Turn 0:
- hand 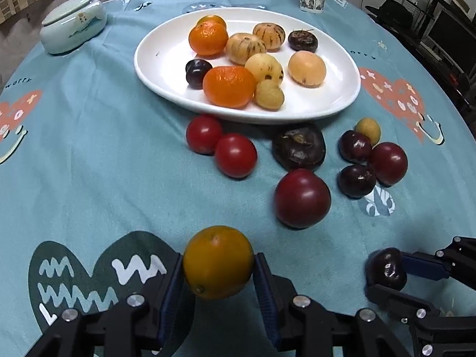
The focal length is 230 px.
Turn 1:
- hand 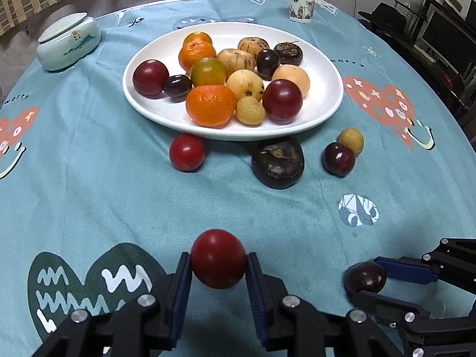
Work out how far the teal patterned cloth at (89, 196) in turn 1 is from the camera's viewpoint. The teal patterned cloth at (89, 196) in turn 1 sits 178 mm from the camera.
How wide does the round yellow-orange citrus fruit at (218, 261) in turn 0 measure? The round yellow-orange citrus fruit at (218, 261) in turn 0 has a width of 35 mm.
